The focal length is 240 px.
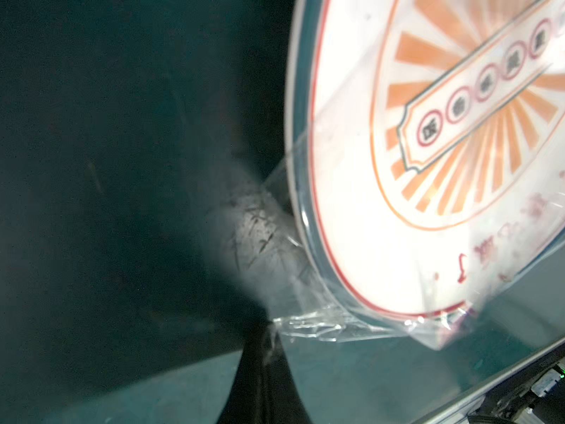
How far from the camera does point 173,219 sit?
0.204 ft

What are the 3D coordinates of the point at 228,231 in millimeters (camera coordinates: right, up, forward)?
(-16, -5, 70)

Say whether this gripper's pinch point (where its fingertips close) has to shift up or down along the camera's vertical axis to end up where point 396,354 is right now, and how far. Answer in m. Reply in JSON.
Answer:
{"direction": "down", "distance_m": 0.030}

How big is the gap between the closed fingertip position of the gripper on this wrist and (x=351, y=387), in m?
0.080

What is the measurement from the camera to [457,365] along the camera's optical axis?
20.3 centimetres

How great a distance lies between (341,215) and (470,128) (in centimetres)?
5.8

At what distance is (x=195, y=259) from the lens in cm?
7.0

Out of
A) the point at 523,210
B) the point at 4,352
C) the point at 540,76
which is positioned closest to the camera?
the point at 4,352

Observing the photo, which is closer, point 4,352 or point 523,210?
point 4,352

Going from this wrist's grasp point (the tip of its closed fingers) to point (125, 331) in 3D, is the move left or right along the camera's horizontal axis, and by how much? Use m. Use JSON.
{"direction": "left", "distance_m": 0.040}

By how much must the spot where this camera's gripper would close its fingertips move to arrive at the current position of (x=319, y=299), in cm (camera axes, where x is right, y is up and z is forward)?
(2.2, 1.6, 0.0)

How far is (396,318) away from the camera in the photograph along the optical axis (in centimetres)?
12.1

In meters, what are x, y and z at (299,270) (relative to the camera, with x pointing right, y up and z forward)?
(0.006, -0.019, 0.087)

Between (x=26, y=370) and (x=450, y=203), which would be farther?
(x=450, y=203)

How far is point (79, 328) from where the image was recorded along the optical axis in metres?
0.063

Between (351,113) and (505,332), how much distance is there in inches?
10.13

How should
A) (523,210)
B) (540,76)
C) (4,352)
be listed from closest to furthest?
1. (4,352)
2. (540,76)
3. (523,210)

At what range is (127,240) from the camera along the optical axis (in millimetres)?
59

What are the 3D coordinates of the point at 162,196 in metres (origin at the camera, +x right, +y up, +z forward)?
(-0.031, 0.004, 0.059)

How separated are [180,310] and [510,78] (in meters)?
0.136

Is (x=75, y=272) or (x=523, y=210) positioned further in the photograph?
(x=523, y=210)

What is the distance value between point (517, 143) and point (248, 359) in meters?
0.136

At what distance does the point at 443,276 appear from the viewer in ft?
0.400

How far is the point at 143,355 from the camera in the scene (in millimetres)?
75

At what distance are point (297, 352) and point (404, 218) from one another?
69 millimetres

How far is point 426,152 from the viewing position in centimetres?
8.3

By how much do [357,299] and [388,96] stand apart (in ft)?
0.236
